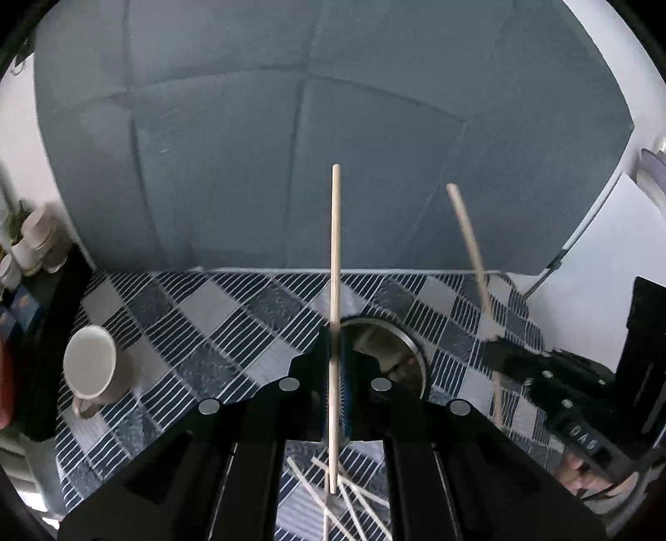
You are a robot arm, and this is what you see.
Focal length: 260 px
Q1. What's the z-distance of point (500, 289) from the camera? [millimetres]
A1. About 549 mm.

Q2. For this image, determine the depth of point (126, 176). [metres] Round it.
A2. It's roughly 0.24 m from the lens.

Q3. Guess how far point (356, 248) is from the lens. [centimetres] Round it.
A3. Approximately 43 cm.

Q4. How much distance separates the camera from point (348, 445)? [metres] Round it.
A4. I'd estimate 0.28 m.

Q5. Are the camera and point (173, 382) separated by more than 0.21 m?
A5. yes

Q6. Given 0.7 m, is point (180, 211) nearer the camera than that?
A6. yes

